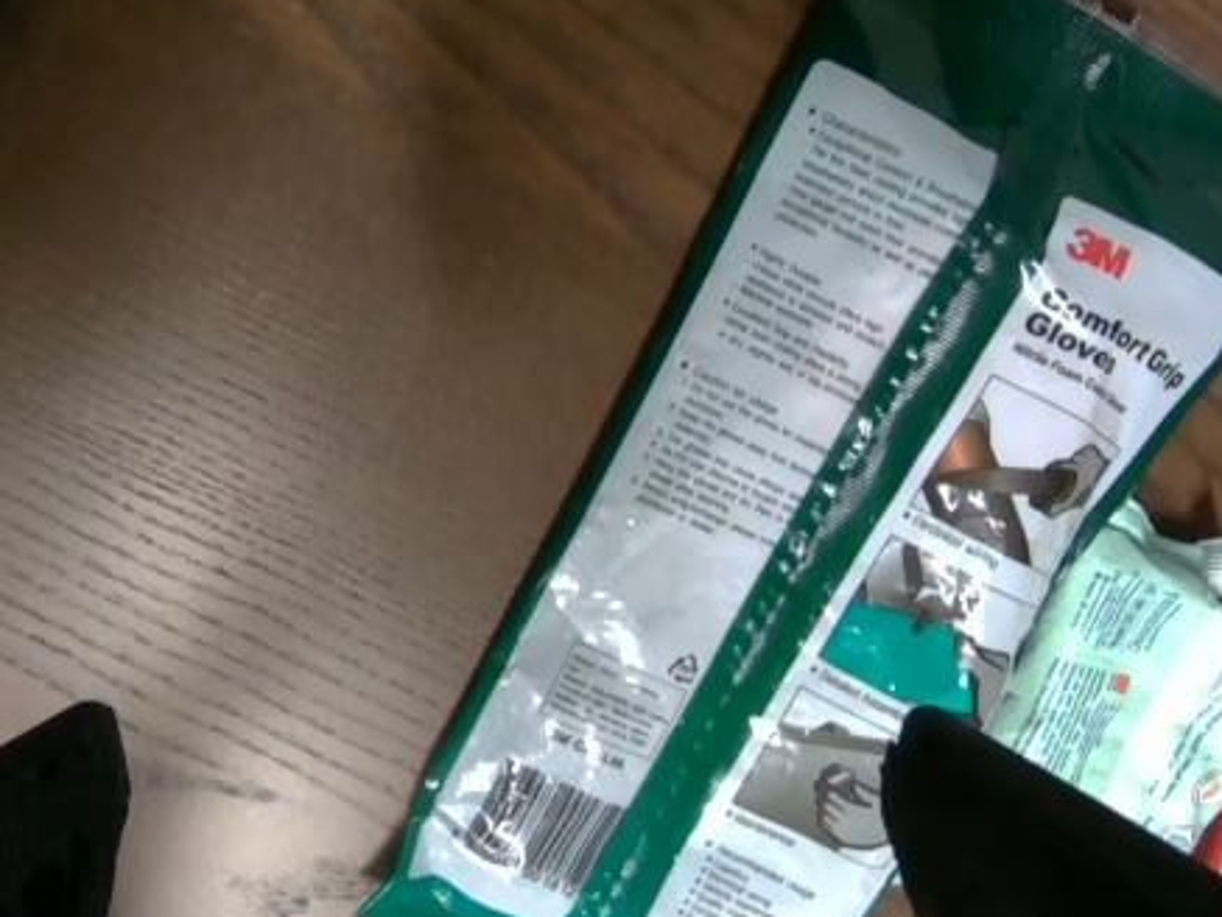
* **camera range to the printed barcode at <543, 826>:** 25.1 centimetres
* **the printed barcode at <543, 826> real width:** 3.5 centimetres
